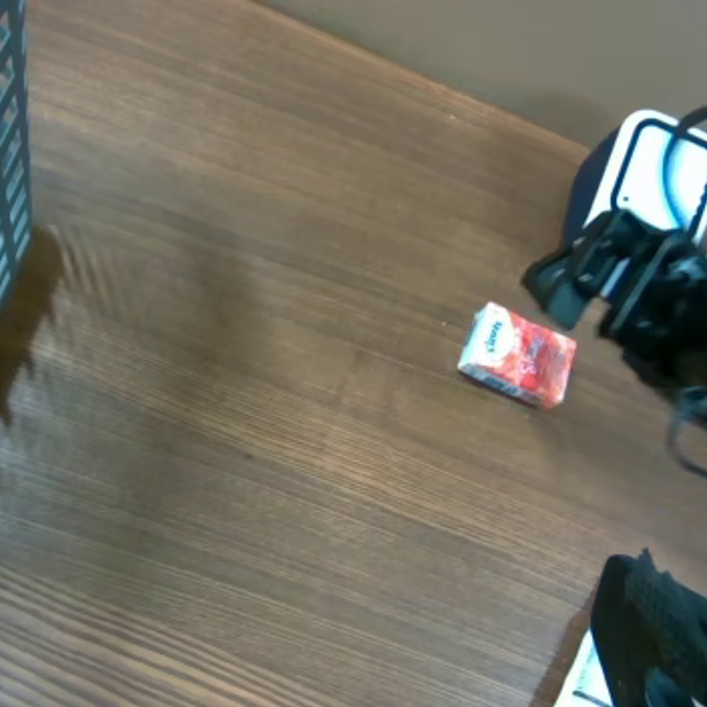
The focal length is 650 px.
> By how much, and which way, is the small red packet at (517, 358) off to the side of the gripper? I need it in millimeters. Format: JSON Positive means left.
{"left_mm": -176}
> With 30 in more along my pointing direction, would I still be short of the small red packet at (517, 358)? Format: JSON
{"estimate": false}
